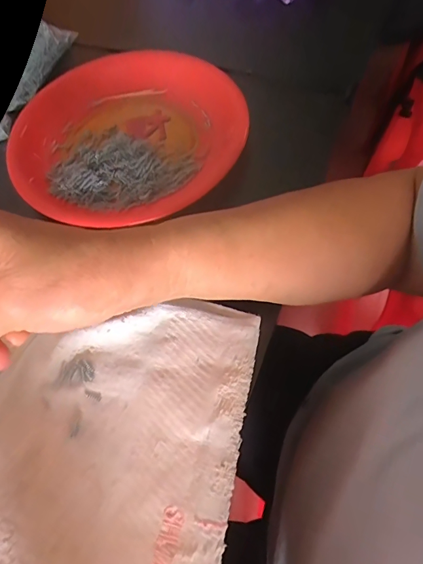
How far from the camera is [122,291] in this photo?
204 mm

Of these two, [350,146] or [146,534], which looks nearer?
[146,534]

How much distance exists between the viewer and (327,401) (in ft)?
1.159

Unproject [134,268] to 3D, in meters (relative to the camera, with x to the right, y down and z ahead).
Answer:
(-0.040, -0.007, 0.207)

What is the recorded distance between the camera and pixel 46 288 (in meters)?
0.185

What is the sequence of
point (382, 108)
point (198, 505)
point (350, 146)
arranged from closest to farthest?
point (198, 505) → point (382, 108) → point (350, 146)

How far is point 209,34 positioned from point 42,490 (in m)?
0.554

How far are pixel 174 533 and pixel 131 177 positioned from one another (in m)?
0.284

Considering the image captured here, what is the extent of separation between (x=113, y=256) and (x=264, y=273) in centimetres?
9.8

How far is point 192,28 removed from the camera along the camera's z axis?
542 millimetres

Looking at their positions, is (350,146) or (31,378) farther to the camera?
(350,146)

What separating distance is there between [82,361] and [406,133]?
94.3 cm

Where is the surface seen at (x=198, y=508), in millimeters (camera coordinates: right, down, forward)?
(-8, 134, 239)

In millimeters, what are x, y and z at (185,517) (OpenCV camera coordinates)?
(-15, 140, 240)

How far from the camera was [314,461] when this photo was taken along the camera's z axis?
1.044 ft

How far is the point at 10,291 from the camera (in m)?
0.179

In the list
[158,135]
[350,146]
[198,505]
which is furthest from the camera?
[350,146]

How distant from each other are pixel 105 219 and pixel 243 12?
356 mm

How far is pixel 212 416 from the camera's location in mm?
263

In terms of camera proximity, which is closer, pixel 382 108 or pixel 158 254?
pixel 158 254

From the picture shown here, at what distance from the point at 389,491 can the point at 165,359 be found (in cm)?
15.9

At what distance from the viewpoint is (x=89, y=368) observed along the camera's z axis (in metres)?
0.287

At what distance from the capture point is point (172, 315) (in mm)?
302
